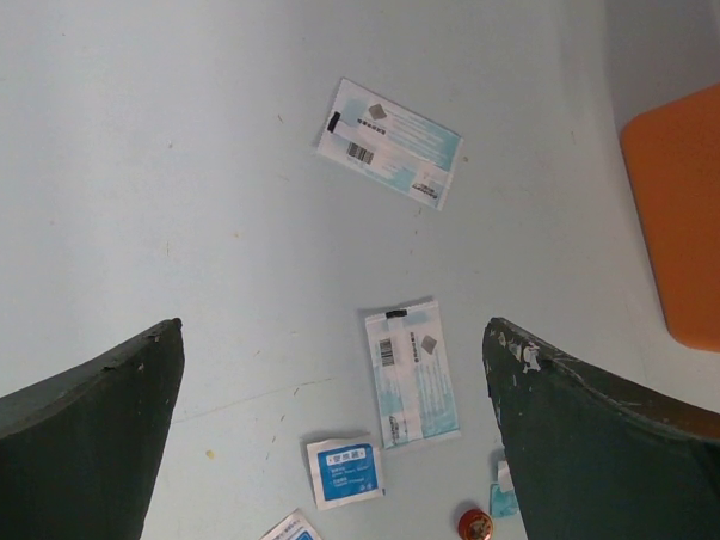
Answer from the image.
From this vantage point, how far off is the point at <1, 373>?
29.1 cm
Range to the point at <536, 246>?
41.8 cm
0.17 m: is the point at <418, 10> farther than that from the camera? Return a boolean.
true
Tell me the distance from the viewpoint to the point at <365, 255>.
36.9 cm
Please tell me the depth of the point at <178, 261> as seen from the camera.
32.6 cm
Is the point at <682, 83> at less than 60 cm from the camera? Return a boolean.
true
